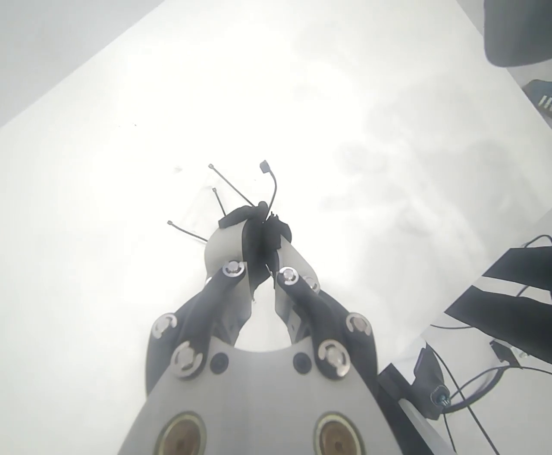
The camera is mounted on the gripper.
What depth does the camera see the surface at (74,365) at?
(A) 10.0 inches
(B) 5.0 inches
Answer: A
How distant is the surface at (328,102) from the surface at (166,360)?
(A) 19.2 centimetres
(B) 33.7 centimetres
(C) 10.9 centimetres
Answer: B
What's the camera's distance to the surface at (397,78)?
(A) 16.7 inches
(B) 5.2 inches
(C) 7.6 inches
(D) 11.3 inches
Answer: D
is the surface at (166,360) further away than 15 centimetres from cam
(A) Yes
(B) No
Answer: B
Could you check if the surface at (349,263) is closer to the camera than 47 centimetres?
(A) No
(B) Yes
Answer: B
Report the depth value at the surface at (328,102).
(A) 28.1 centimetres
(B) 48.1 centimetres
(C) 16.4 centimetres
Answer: A
